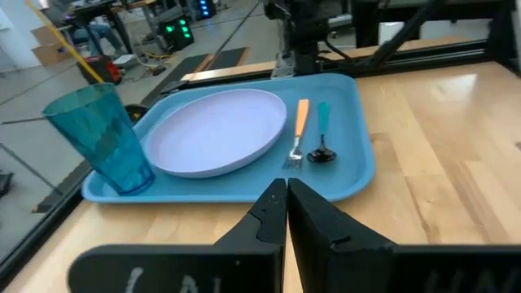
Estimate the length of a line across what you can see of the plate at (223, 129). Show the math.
Physical size ≈ 23.9 cm
Edges: (149, 160), (285, 107)
Size in pixels = √((285 − 149)² + (160 − 107)²) = 146 px
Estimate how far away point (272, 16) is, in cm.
54.4
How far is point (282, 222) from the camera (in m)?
0.07
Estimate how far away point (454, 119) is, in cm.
39.0
